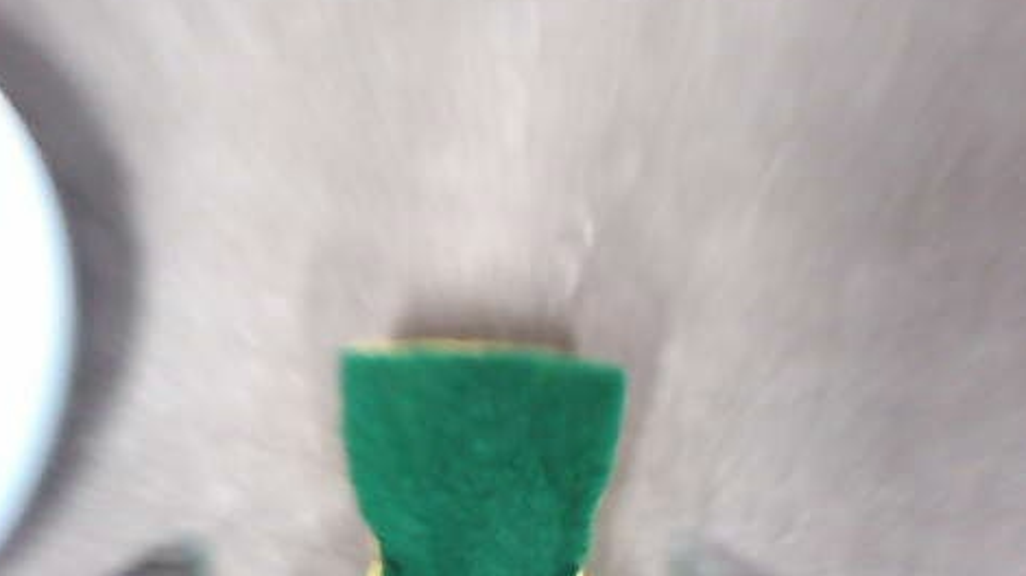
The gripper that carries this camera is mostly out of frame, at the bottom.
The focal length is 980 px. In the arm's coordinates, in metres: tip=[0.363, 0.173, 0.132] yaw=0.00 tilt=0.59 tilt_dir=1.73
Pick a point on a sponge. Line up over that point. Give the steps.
Sponge: at (481, 568)
Spot straight below the gripper: (477, 563)
Gap right in the image ≈ 0.000 m
Gap up in the image ≈ -0.001 m
Image right, in the arm's axes = (cos(yaw), sin(yaw)) = (cos(0.00), sin(0.00)) = (1.000, 0.000)
Image up, in the arm's axes = (-sin(yaw), cos(yaw)) = (0.000, 1.000)
Move = gap right × image right + gap up × image up = 0.000 × (1.000, 0.000) + (-0.001) × (0.000, 1.000) = (0.000, -0.001) m
Target = tip + move = (0.363, 0.173) + (0.000, -0.001) = (0.363, 0.172) m
Distance to move = √(0.000² + (-0.001)²) = 0.001 m
Lined up already (within 0.02 m)? 0.001 < 0.02, so yes
